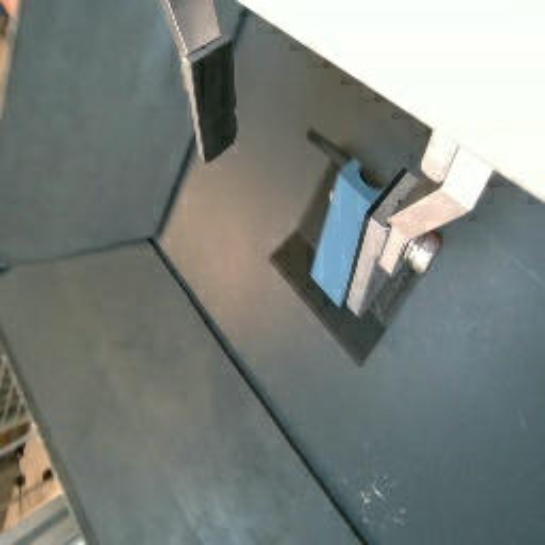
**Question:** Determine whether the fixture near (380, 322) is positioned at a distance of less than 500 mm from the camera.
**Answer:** yes

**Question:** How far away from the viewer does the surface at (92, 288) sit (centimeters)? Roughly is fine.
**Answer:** Close to 45 cm.

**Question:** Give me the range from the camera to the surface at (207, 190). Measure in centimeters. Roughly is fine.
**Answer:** It's about 42 cm away.

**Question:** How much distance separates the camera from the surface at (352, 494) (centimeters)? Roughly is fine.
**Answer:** 35 cm or so.

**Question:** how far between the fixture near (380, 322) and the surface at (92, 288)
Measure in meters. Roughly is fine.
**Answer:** Straight line: 0.37 m.

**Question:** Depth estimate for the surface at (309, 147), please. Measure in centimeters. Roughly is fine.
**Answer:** It's about 35 cm away.

